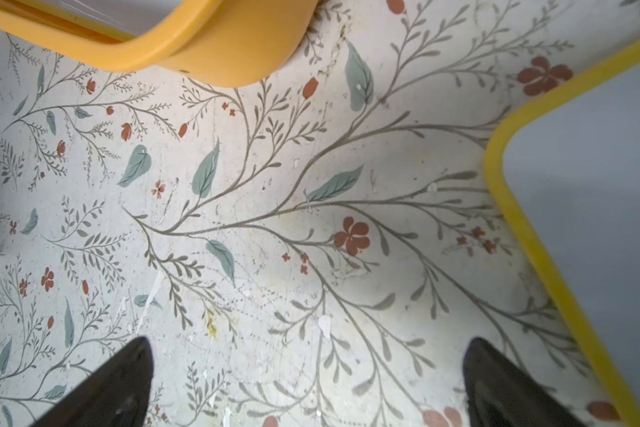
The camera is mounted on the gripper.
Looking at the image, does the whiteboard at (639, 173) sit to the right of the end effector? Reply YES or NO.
YES.
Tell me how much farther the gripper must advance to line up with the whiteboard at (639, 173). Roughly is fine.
Roughly 0.03 m ahead of the tips.
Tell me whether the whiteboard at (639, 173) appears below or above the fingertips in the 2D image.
The whiteboard at (639, 173) appears above the fingertips in the 2D image.
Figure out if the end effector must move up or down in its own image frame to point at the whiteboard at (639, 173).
Up in the wrist-cam view.
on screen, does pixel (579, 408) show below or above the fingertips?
In the shot, pixel (579, 408) is below the fingertips.
